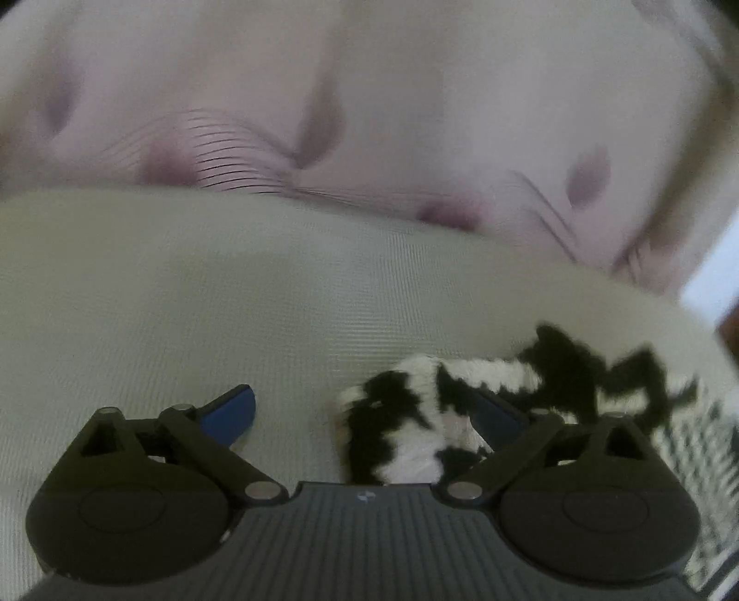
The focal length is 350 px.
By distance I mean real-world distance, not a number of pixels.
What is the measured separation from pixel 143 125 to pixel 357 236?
7.13 inches

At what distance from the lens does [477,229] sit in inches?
11.30

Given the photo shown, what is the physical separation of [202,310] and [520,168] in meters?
0.256

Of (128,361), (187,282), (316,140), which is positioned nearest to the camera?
(128,361)

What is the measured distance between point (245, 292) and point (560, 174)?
27.3 centimetres

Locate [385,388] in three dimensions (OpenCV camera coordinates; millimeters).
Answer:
(9, 38, 160)

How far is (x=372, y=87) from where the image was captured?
0.181 meters

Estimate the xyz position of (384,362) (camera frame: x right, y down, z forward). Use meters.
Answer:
(0.009, 0.028, 0.176)

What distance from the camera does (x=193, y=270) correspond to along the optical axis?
18.4 cm

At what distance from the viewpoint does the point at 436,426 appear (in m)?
0.150

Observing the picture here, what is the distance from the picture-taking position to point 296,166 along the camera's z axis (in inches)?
8.61

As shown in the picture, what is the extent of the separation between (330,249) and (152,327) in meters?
0.124

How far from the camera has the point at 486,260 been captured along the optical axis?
0.277 meters

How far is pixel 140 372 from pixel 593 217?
39.7 centimetres

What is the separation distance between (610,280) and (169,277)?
1.457ft

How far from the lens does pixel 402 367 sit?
0.568 ft

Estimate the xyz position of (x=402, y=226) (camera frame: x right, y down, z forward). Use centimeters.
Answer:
(2.9, -6.4, 27.0)

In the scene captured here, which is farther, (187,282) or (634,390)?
(634,390)

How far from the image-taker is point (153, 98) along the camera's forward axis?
0.551 ft

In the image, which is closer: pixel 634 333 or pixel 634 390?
pixel 634 390

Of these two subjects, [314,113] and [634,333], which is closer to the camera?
[314,113]

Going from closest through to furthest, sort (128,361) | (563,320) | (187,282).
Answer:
(128,361)
(187,282)
(563,320)

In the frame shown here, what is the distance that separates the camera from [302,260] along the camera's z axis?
0.701ft
